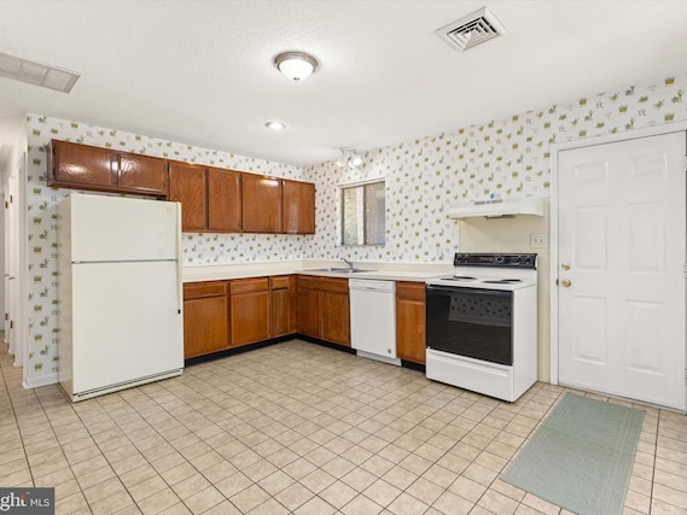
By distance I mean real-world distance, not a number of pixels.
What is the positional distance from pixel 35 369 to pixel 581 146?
515cm

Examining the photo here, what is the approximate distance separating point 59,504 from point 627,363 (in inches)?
146

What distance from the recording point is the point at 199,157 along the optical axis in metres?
4.48

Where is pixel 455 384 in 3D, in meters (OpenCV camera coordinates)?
(0.96, 1.09, 3.08)

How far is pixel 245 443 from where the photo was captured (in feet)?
7.64

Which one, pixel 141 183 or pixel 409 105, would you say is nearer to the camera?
pixel 409 105

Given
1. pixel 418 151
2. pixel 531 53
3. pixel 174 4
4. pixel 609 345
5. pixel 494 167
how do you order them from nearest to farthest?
pixel 174 4 → pixel 531 53 → pixel 609 345 → pixel 494 167 → pixel 418 151

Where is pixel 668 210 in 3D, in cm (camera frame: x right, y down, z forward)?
(237, -34, 256)

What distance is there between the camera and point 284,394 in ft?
10.0

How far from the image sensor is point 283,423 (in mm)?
2564

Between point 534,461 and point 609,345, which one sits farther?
point 609,345

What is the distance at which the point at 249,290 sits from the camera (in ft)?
14.1

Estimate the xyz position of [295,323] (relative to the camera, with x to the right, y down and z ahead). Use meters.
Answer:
(-0.63, 0.87, 4.80)

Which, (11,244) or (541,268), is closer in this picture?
(541,268)

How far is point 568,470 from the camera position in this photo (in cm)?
195

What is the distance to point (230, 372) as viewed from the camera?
3.66 m

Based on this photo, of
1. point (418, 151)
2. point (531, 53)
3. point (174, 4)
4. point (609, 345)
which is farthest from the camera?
point (418, 151)

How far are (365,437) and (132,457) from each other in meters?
1.40

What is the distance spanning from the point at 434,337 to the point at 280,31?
2580mm

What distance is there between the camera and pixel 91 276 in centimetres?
305

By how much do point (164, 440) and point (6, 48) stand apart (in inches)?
102

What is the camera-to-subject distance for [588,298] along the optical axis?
9.62 feet

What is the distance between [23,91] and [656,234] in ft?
16.1
